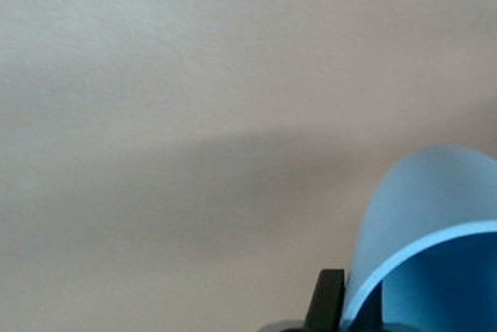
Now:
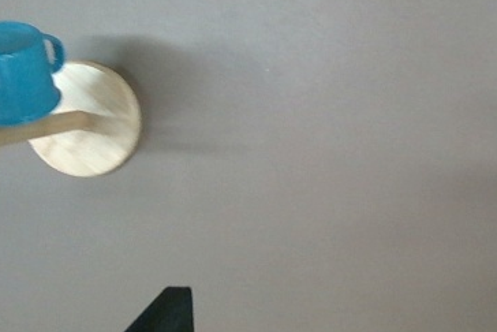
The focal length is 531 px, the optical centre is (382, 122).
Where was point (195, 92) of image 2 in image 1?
out of view
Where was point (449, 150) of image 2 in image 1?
[251, 185]
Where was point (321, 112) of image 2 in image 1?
[16, 149]
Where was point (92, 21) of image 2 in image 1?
out of view
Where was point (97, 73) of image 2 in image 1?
out of view
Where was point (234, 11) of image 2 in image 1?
out of view
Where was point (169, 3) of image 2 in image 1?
out of view
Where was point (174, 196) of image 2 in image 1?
out of view
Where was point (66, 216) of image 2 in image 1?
out of view
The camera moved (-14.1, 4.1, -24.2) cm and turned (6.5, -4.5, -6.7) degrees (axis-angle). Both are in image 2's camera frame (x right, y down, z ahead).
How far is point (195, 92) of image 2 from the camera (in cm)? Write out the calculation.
In image 1: out of view, so can't triangulate
Depth ≈ 59.2 cm
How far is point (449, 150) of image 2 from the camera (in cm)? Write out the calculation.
In image 1: (251, 185)
Lens distortion: small
Without the rotation = (251, 185) rotated by (-6.5, 4.5, 6.7) degrees = (283, 232)
Disparity in x = 283 − 449 = -166 px
Pixels from centre = 283 − 382 = -99 px
Depth = (focal length × move right − pixels from centre × move ahead) ÷ disparity = (531 × (-14.1) − (-99) × (-24.2)) ÷ (-166) = (-7487.1 − 2395.8) ÷ (-166) = -9882.9 ÷ (-166) = 59.5 cm
